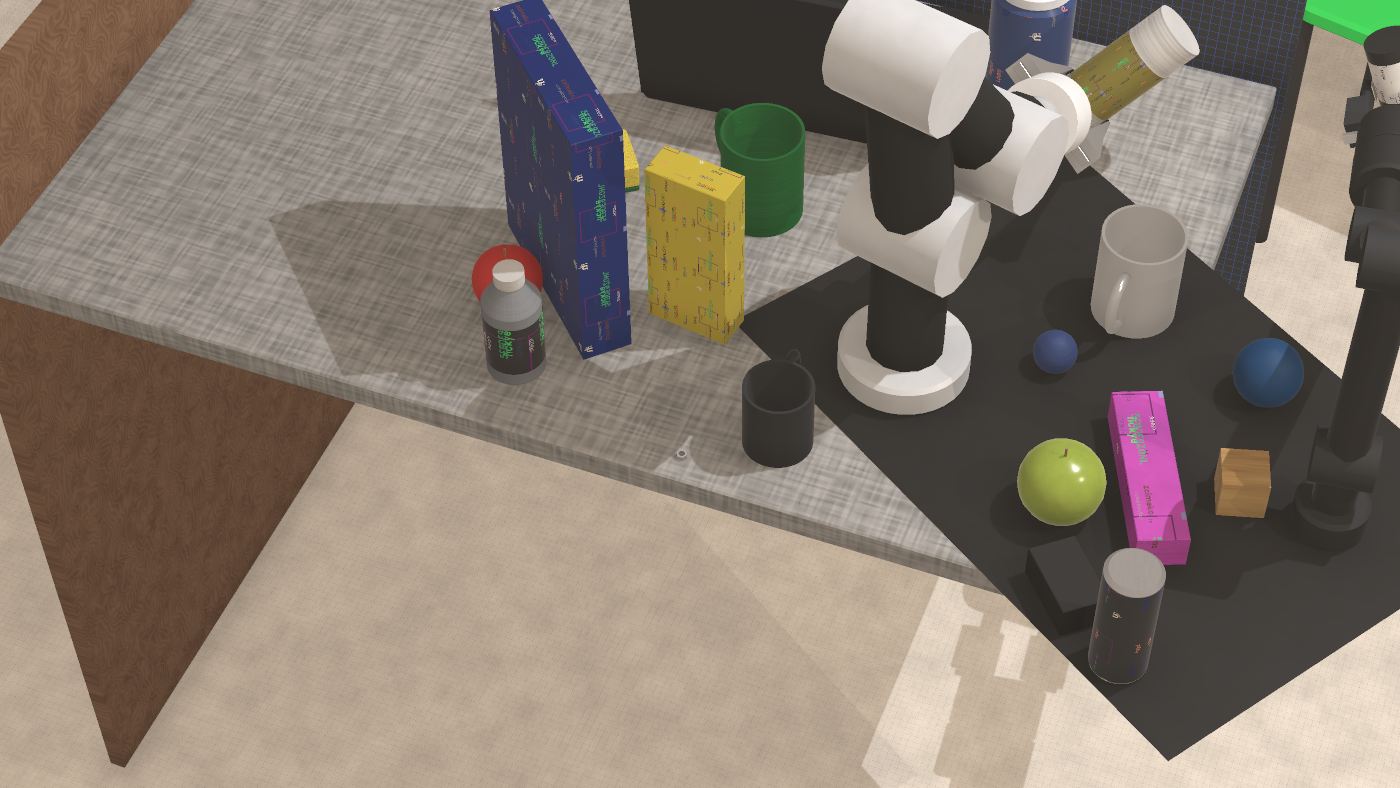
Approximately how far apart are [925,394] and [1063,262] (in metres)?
0.26

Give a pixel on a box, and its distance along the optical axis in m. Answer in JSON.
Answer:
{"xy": [563, 175], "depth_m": 2.410}

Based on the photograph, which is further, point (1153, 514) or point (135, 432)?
point (135, 432)

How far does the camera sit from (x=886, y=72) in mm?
2181

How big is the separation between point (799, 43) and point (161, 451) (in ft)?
3.28

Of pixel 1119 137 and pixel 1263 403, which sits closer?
pixel 1263 403

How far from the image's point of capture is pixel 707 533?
355.1cm

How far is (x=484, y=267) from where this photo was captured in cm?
257.0

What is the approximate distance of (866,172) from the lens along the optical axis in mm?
2387

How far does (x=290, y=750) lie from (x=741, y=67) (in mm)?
1143

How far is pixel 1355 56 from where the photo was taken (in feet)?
13.72

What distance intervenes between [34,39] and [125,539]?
73.1cm

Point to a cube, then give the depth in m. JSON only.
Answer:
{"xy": [1242, 483], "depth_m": 2.400}

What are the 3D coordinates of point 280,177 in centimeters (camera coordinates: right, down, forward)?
(-43.8, -22.6, 274.1)

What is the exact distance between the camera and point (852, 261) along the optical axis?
2653mm

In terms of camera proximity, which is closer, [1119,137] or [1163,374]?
[1163,374]

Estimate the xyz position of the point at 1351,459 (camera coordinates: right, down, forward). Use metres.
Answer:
(0.578, 0.058, 2.328)

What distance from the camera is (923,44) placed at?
85.45 inches

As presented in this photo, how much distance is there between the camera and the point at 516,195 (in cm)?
261.4
